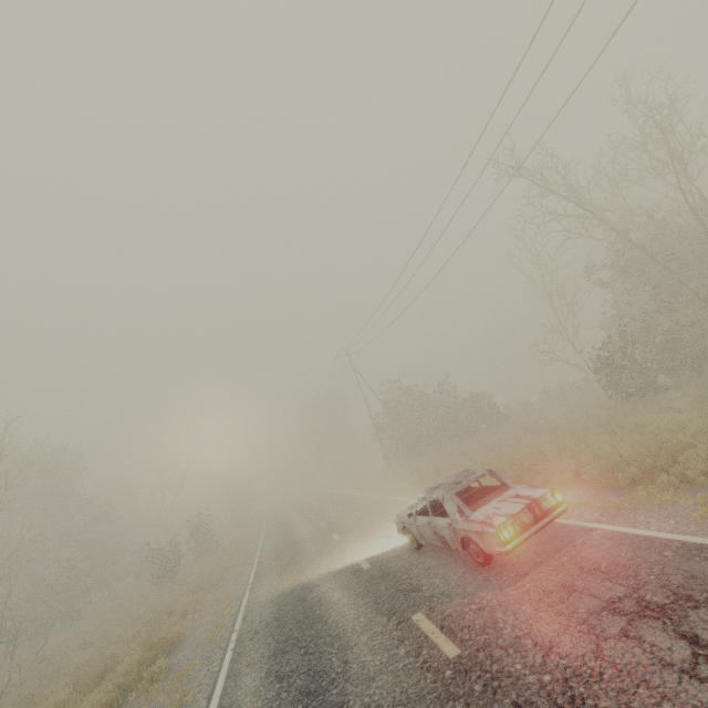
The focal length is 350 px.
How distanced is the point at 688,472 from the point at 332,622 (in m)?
7.51

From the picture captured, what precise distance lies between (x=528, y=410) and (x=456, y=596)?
25081 mm

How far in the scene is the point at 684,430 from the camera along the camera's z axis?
27.7 ft

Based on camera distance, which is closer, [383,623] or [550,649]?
[550,649]

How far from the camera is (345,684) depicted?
197 inches

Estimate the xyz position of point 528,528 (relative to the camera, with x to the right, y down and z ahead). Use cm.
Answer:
(297, 297, 604)

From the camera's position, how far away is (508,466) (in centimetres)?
1188

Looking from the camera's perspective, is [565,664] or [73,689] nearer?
[565,664]

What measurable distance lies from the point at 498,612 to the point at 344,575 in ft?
17.7

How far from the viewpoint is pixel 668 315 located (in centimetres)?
1464

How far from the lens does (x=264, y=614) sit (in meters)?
9.40

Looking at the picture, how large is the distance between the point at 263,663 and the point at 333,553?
5.45m

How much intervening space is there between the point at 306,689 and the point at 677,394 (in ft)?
47.0

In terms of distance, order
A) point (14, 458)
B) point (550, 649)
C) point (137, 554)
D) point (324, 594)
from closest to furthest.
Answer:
point (550, 649), point (324, 594), point (14, 458), point (137, 554)

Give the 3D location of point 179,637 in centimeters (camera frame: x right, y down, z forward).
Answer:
(-539, 878, 1095)

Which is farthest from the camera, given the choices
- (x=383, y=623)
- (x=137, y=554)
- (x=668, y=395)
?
(x=137, y=554)

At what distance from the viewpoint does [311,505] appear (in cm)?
3136

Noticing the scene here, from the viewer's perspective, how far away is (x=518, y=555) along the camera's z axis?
6.48 metres

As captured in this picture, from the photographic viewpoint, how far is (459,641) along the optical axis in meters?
4.80

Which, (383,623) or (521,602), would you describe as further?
(383,623)

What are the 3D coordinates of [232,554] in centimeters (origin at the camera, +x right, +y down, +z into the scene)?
(-797, 1320, 2328)
